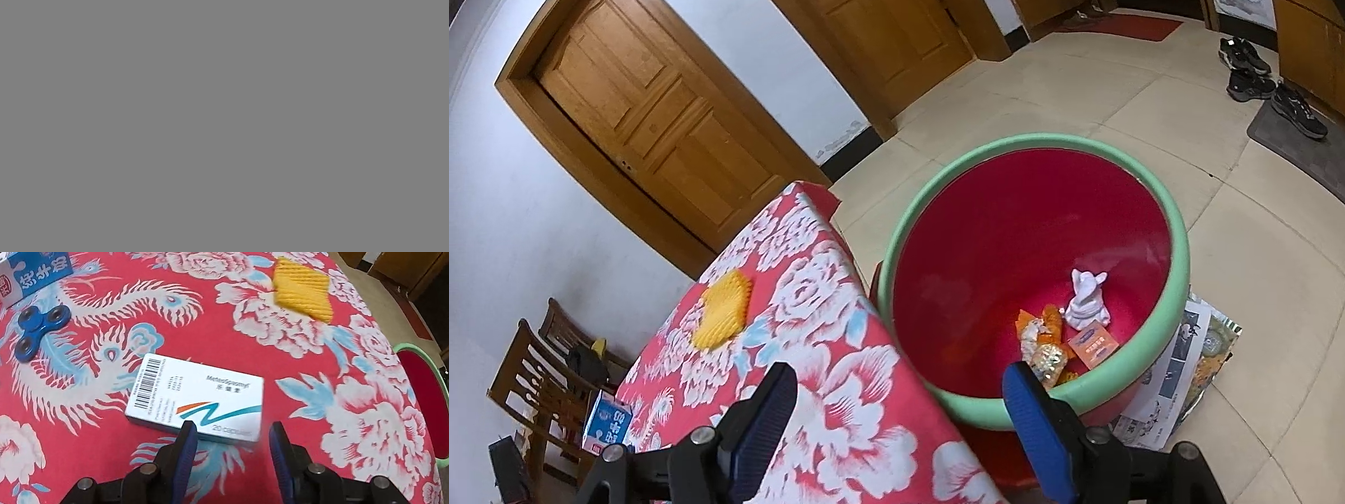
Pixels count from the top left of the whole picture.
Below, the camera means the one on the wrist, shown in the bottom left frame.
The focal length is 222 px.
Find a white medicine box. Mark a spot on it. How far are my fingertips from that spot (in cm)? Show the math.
Where the fingertips would meet: pixel (235, 427), depth ≈ 13.1 cm
White medicine box: pixel (196, 398), depth ≈ 14.2 cm
Forward = object depth − fingertip depth = 14.2 − 13.1 = 1.1 cm
Right of the fingertips ≈ -2.6 cm
Down from the fingertips ≈ -1.7 cm
Total distance = √(forward² + right² + down²) = √(1.1² + (-2.6)² + (-1.7)²) = 3.3 cm
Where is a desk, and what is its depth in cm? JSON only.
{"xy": [310, 356], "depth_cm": 21.4}
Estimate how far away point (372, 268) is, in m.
1.790
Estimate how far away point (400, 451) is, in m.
0.180
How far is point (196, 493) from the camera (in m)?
0.128
